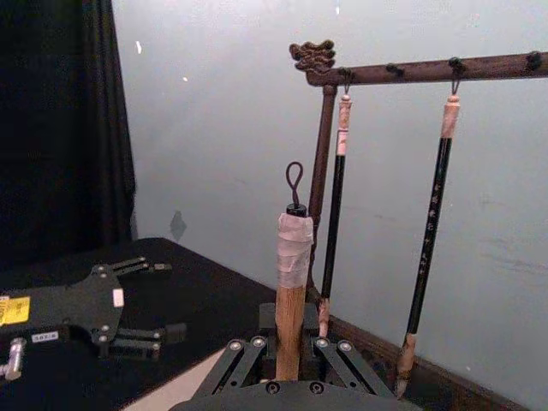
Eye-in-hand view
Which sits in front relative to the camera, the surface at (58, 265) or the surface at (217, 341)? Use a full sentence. Of the surface at (58, 265) and the surface at (217, 341), the camera is closer to the surface at (217, 341).
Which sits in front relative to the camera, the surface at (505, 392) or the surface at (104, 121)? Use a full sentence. Of the surface at (505, 392) and the surface at (104, 121), the camera is closer to the surface at (505, 392).
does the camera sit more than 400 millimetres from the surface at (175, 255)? yes
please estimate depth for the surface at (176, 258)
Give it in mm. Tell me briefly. The depth at the surface at (176, 258) is 725 millimetres.
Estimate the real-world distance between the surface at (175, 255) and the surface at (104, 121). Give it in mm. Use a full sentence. The real-world distance between the surface at (175, 255) and the surface at (104, 121) is approximately 402 millimetres.
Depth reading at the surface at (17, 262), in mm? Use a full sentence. The estimated depth of the surface at (17, 262) from the camera is 809 millimetres.
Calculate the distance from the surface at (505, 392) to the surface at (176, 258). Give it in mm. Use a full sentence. The Euclidean distance from the surface at (505, 392) to the surface at (176, 258) measures 592 millimetres.
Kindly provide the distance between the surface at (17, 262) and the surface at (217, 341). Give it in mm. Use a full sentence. Measured point to point, the surface at (17, 262) and the surface at (217, 341) are 646 millimetres apart.
